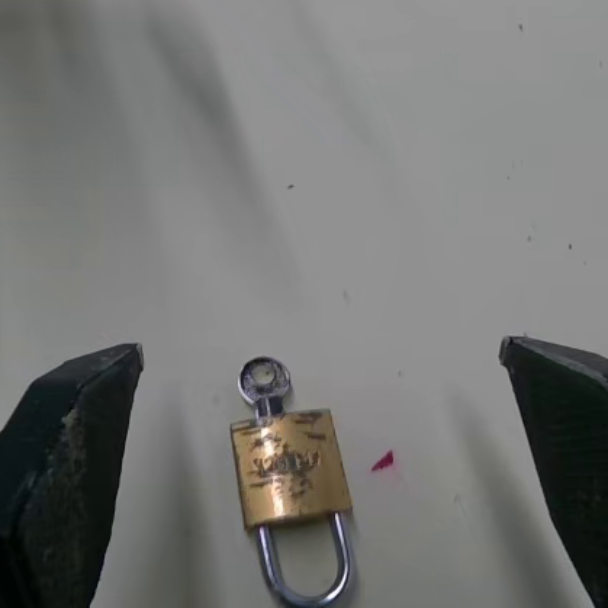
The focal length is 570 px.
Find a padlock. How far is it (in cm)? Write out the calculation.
Location: (288, 453)
Edge pixels: (239, 492), (344, 476)
Apparent span = sqrt((344 - 239)^2 + (492 - 476)^2) = 106 px
Physical span: about 2.4 cm
Depth = focal length * physical span / apparent span = 570 * 2.4 / 106 = 12.9 cm
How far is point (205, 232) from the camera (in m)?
0.165
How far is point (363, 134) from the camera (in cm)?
19.0
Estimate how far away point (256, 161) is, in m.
0.179
